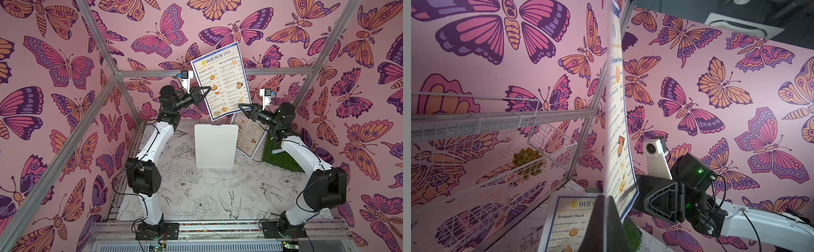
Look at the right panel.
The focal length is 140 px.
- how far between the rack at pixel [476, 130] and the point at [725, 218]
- About 54.2 centimetres.
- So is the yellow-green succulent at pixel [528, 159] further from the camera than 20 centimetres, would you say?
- yes
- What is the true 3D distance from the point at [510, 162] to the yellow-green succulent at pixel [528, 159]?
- Around 17.7 centimetres, point to point.
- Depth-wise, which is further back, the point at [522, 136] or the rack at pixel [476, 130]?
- The point at [522, 136] is deeper.
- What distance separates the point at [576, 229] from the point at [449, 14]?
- roughly 46.4 centimetres
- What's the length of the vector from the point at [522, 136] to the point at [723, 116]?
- Roughly 78.1 centimetres.
